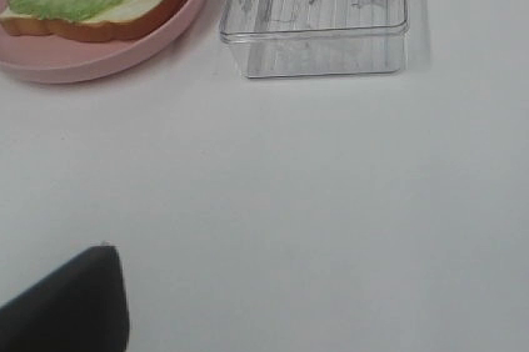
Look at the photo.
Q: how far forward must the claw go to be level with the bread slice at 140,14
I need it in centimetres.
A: approximately 38.6 centimeters
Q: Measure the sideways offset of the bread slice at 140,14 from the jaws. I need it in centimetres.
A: 15.5 centimeters left
